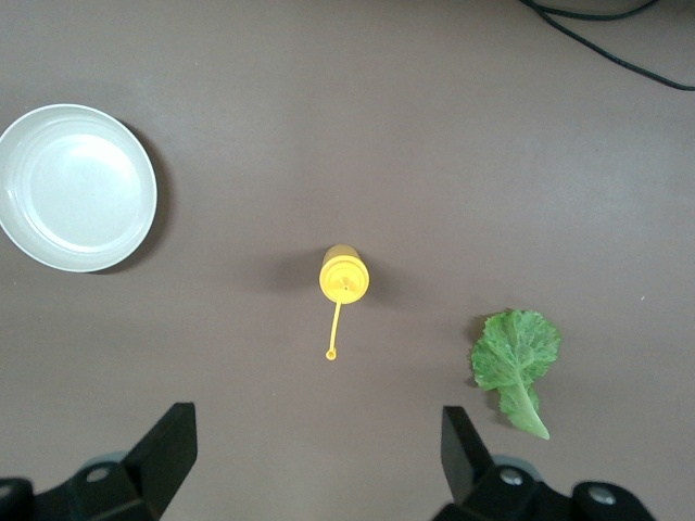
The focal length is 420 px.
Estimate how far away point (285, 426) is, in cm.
57.4
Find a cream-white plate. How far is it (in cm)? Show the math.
Pixel: (78, 185)
Endpoints: (78, 105), (78, 271)
Size in pixels = 271 - 105 = 166 px
Physical size ≈ 19.9 cm
Distance from the camera = focal length × physical size / size in pixels = 420 × 19.9 / 166 = 50.3 cm
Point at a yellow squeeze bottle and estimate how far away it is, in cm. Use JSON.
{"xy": [343, 279], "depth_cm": 39.5}
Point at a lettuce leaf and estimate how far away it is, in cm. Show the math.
Pixel: (515, 352)
Endpoints: (507, 415), (520, 311)
Size in pixels = √((520 - 507)² + (415 - 311)²) = 105 px
Physical size ≈ 14.0 cm
Distance from the camera = focal length × physical size / size in pixels = 420 × 14.0 / 105 = 56.0 cm
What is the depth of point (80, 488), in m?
0.100
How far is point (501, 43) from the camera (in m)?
0.513
